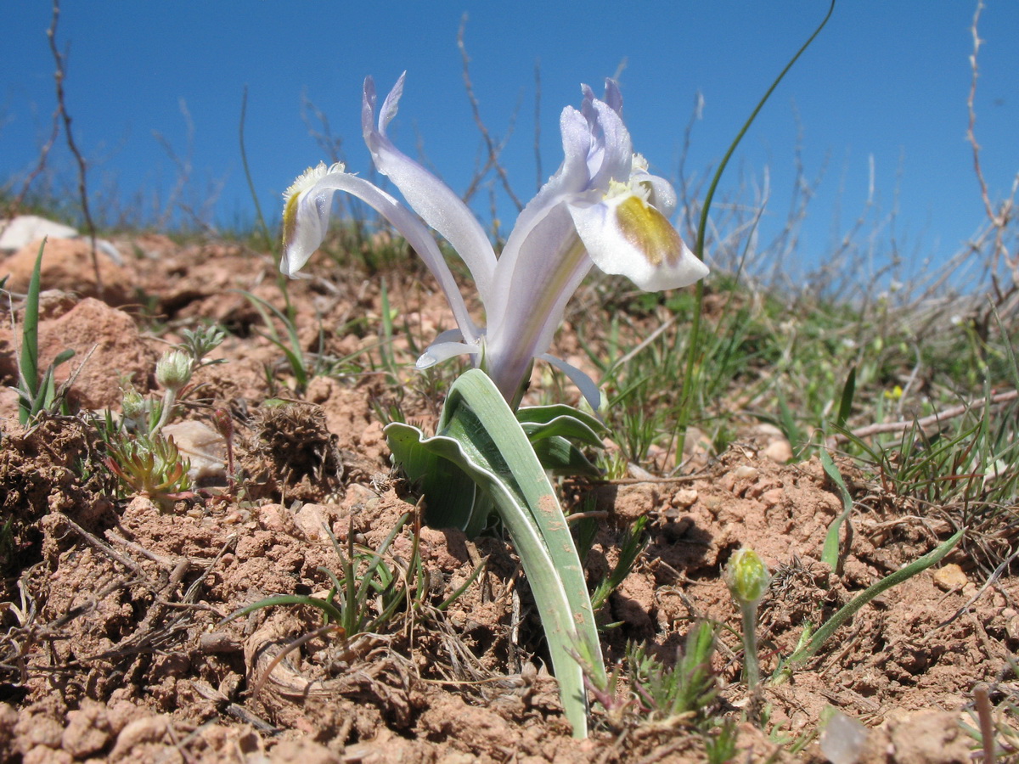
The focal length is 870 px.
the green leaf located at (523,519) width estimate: 1.2cm
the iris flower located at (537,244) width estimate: 6.2cm
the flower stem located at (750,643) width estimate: 0.2cm
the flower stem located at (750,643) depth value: 12.3cm
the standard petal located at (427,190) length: 4.0cm
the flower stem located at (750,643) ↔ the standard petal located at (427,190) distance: 8.3cm
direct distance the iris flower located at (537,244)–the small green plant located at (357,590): 5.8cm
